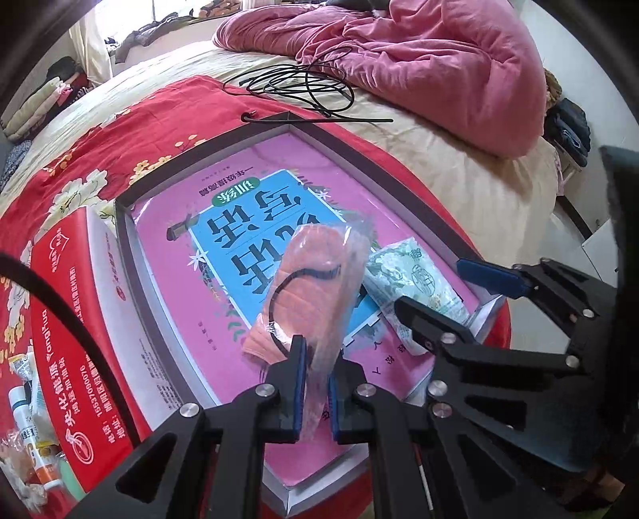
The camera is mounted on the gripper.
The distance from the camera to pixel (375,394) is 7.0cm.
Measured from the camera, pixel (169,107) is 32.2cm away.
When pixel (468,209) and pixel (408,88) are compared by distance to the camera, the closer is pixel (468,209).
